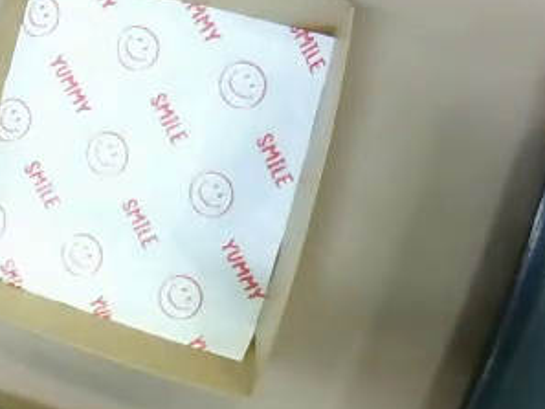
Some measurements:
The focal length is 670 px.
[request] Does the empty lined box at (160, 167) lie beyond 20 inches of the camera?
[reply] no
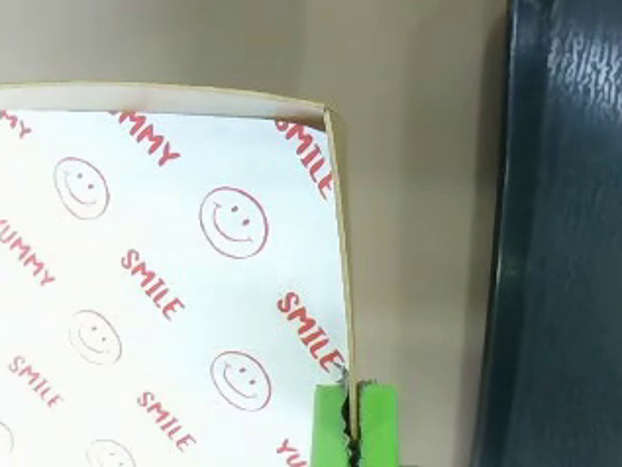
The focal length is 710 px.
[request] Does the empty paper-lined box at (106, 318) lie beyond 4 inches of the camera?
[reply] yes
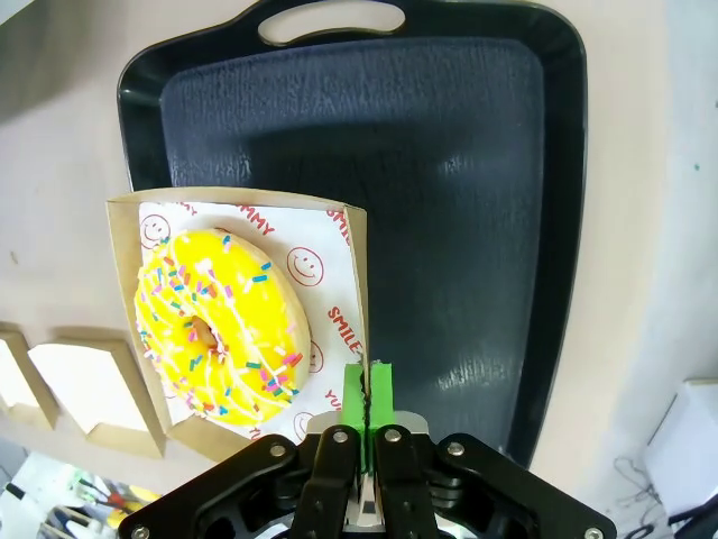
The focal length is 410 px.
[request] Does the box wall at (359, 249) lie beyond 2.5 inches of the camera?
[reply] yes
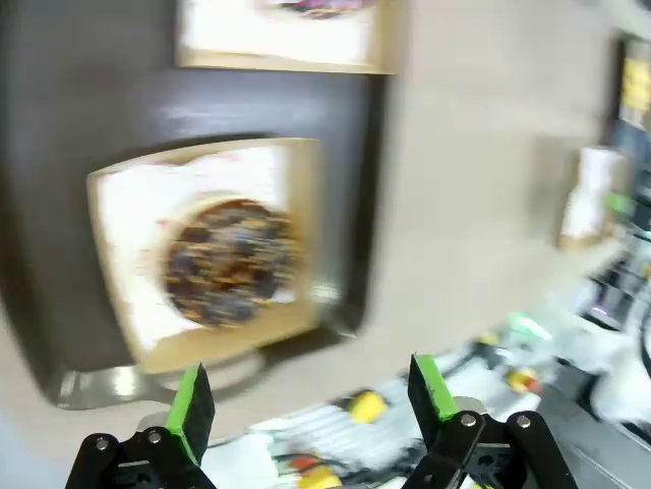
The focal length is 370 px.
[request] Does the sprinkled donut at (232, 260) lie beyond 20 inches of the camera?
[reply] no
